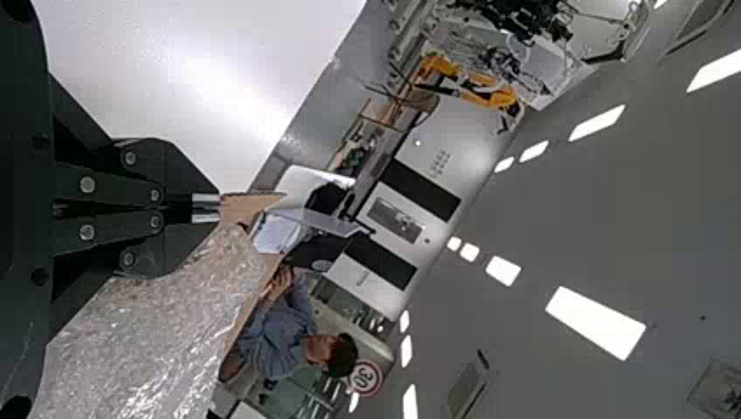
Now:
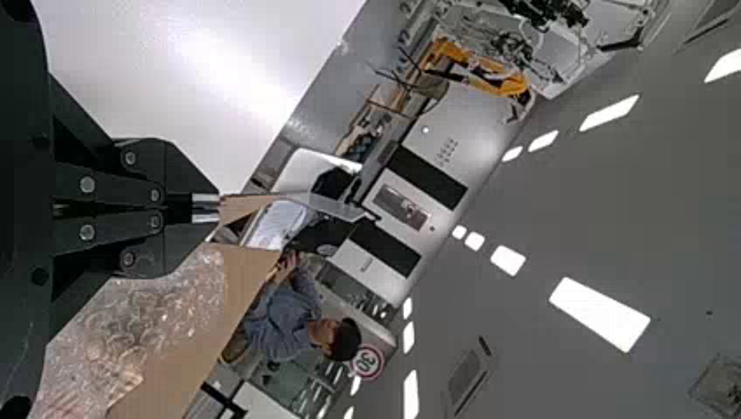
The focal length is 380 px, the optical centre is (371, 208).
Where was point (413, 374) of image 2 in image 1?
[412, 388]
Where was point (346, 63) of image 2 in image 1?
[338, 79]
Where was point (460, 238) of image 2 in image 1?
[455, 249]
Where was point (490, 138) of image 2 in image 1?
[481, 150]
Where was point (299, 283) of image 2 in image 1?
[295, 299]
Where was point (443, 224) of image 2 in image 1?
[437, 236]
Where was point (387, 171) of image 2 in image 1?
[380, 185]
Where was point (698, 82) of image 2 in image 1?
[681, 92]
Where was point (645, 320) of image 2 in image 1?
[641, 327]
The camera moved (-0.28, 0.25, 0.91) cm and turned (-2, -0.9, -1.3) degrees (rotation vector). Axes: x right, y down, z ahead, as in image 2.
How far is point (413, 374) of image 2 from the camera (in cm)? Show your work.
In image 1: (412, 388)
Lens distortion: small
With the camera's turn undone = (412, 388) rotated by (2, 0.9, 1.3) degrees = (413, 373)
Disparity in y = 373 - 374 = -1 px, too small to triangulate
Estimated depth ≈ 596.2 cm
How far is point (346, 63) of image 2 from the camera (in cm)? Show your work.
In image 1: (338, 79)
Lens distortion: small
With the camera's turn undone = (338, 79) rotated by (2, 0.9, 1.3) degrees = (347, 64)
Disparity in x = 347 - 346 = 1 px, too small to triangulate
Estimated depth ≈ 320.4 cm
